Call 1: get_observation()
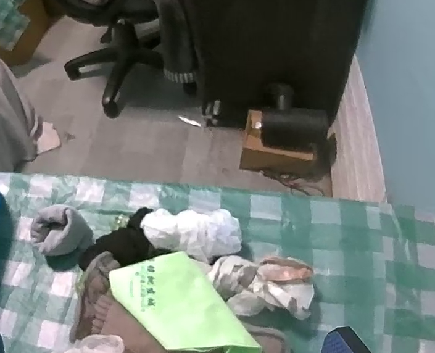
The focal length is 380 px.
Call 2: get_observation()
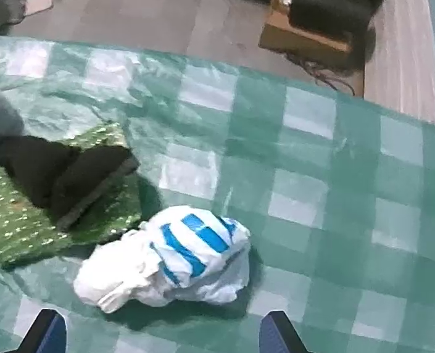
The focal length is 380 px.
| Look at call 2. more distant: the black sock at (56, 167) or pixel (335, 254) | pixel (335, 254) |
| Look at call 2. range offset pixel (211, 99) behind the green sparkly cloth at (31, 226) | 3.6cm |
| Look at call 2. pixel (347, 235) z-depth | 21.9cm |
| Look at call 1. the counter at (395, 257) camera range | 37.6cm |
